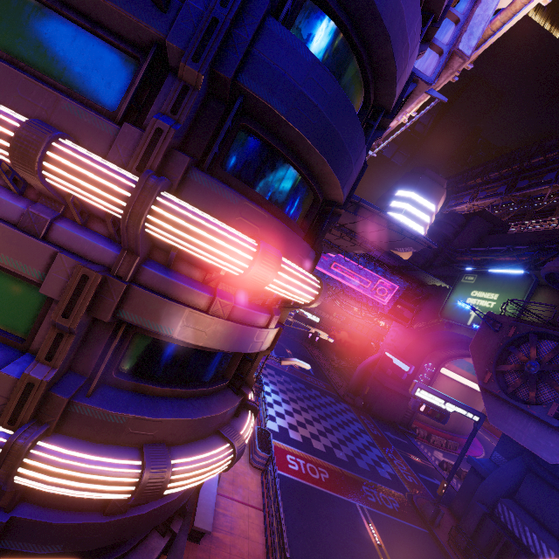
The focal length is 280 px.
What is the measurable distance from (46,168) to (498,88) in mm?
92332

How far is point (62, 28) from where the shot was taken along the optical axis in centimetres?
518

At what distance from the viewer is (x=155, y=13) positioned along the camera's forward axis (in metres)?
4.71

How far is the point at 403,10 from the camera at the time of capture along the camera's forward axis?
607 cm

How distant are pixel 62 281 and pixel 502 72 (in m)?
91.0

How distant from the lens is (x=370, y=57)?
659 centimetres

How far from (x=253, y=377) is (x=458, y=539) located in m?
17.6

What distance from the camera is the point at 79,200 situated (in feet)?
15.4

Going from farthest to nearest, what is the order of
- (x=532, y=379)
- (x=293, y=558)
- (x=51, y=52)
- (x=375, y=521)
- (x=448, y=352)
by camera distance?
(x=448, y=352) > (x=375, y=521) > (x=532, y=379) > (x=293, y=558) > (x=51, y=52)

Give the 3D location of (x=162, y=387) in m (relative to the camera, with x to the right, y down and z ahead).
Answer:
(-2.56, 2.35, 6.09)

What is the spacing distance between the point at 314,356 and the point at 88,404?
4254 cm

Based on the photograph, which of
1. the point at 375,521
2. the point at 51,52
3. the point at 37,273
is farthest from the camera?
the point at 375,521

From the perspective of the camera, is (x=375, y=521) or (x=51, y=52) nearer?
(x=51, y=52)

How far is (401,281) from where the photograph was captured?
1211 inches

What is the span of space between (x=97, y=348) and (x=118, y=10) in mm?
5924

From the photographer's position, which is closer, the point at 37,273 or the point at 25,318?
the point at 37,273

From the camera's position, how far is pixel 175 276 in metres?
5.47

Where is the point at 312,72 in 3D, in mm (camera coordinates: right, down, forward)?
(625, -3960, 5336)

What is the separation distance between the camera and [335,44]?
617 cm

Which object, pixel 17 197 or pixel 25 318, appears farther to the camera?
pixel 25 318

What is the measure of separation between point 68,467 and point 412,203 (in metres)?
62.5

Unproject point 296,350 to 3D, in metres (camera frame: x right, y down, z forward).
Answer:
(2.68, 11.20, 43.97)

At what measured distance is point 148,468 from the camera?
205 inches
